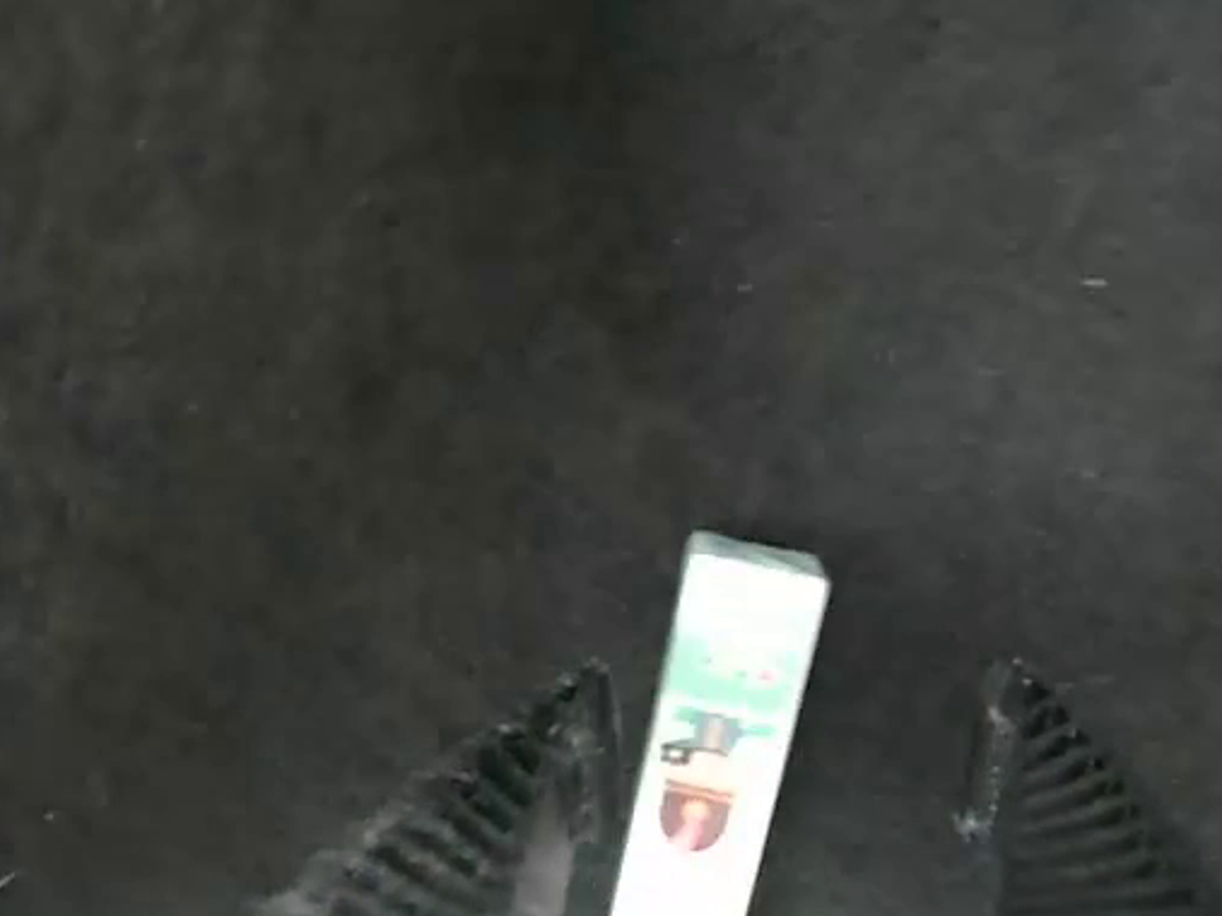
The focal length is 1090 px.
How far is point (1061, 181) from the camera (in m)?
0.134
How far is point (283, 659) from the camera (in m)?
0.149
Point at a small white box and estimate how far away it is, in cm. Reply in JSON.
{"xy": [714, 767], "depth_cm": 14.3}
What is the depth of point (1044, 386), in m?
0.139
